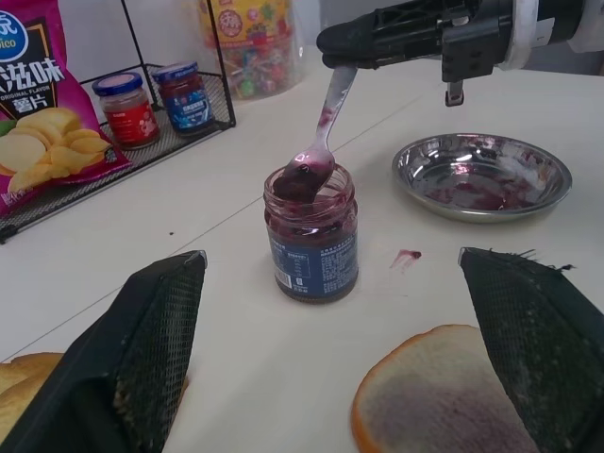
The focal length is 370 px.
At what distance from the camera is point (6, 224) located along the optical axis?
352mm

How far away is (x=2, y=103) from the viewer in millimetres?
315

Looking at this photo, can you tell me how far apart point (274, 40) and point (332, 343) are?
47.9cm

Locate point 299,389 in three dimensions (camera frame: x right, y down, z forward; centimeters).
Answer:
(-0.1, 8.6, 19.8)

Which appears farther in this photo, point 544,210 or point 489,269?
point 544,210

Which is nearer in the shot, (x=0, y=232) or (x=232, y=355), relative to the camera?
(x=232, y=355)

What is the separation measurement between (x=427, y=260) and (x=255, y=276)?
12.4 centimetres

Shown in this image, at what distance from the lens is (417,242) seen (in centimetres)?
28.2

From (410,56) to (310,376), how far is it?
0.196 metres

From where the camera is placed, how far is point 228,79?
555 mm

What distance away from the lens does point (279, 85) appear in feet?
1.931

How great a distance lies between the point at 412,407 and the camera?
17.2 cm

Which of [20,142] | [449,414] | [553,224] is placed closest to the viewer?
[449,414]

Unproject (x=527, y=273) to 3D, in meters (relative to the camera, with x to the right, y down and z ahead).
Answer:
(0.048, 0.009, 0.078)

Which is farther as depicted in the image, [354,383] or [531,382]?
[354,383]

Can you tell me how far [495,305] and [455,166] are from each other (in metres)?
0.292

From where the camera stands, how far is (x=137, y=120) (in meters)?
0.450

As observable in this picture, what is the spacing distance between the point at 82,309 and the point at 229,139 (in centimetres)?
28.0

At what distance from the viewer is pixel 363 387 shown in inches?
7.13

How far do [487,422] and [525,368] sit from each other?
0.115 metres

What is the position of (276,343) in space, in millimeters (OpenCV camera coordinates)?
(-16, 69, 223)

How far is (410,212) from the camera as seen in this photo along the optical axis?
0.311 m

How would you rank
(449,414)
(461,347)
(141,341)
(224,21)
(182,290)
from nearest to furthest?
1. (141,341)
2. (182,290)
3. (449,414)
4. (461,347)
5. (224,21)
